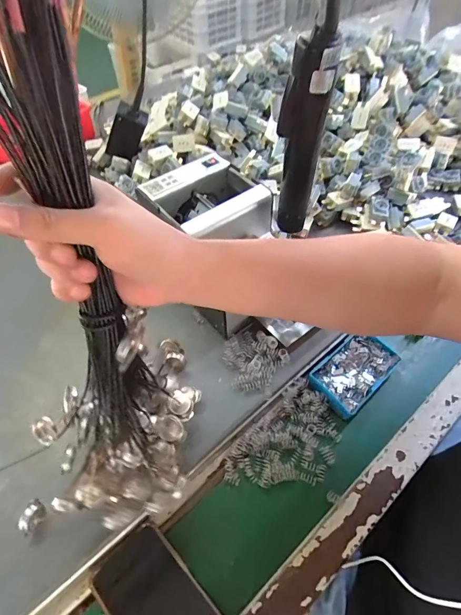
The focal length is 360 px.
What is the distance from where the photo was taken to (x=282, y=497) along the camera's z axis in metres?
0.420

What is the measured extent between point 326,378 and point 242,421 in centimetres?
12.7

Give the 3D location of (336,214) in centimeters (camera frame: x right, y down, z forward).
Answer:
(17.6, -15.6, 59.8)

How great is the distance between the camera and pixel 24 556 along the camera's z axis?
0.345m

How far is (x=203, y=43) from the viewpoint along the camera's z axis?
1905 millimetres

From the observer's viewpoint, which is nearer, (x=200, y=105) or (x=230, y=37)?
(x=200, y=105)

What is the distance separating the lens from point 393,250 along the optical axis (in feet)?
0.985

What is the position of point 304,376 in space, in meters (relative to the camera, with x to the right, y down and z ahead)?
(0.095, 0.088, 0.457)

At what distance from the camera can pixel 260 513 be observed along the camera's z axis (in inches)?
15.99

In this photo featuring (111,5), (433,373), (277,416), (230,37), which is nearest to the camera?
(277,416)

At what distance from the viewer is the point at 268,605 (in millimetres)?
345

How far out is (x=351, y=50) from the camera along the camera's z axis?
668 millimetres

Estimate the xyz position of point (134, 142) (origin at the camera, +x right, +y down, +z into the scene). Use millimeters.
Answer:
(-166, -284, 619)

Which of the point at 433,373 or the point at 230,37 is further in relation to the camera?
the point at 230,37

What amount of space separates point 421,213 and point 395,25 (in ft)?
3.239

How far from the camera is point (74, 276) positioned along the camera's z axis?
0.231 metres

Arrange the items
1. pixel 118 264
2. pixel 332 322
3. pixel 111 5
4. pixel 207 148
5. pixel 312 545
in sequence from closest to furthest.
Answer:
1. pixel 118 264
2. pixel 332 322
3. pixel 312 545
4. pixel 207 148
5. pixel 111 5

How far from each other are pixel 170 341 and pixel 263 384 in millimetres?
126

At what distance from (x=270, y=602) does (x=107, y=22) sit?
4.010 ft

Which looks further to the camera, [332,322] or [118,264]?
[332,322]

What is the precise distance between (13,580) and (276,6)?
2.637m

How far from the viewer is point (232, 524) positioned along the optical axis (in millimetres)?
397

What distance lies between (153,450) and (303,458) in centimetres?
17.3
